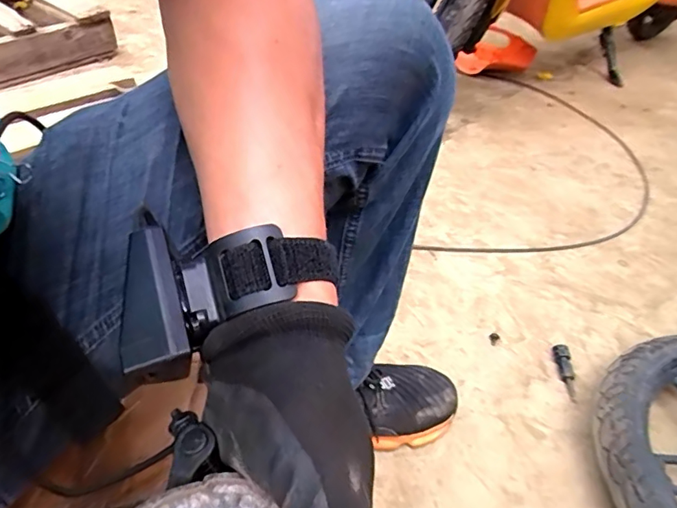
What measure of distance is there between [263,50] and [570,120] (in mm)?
1305

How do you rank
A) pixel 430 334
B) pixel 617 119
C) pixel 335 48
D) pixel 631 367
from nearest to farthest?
pixel 335 48
pixel 631 367
pixel 430 334
pixel 617 119

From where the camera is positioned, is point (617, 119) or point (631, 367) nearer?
point (631, 367)

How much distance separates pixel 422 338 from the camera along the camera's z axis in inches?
28.79

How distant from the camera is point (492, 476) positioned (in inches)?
22.86

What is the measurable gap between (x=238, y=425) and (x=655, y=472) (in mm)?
527

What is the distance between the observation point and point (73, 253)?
0.296m

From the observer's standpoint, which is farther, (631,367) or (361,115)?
(631,367)

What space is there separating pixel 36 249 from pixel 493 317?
639mm

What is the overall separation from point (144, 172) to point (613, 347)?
69.7 centimetres

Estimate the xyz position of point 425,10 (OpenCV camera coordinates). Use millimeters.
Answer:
(54, -151, 308)

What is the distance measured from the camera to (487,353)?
71.7 centimetres

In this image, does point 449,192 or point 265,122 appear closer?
point 265,122

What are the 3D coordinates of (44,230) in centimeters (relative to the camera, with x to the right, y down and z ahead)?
(-17.4, -1.4, 29.4)

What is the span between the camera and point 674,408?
2.156ft

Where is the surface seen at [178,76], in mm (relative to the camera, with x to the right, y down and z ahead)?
(-82, -91, 254)

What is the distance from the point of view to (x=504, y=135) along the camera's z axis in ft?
4.076

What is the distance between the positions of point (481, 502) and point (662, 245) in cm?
63.2

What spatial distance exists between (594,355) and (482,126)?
763 millimetres

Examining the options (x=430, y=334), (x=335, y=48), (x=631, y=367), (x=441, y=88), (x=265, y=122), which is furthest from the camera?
(x=430, y=334)

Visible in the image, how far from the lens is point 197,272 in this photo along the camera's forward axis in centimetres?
23.3

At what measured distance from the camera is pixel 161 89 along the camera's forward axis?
12.18 inches

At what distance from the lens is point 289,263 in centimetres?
21.5
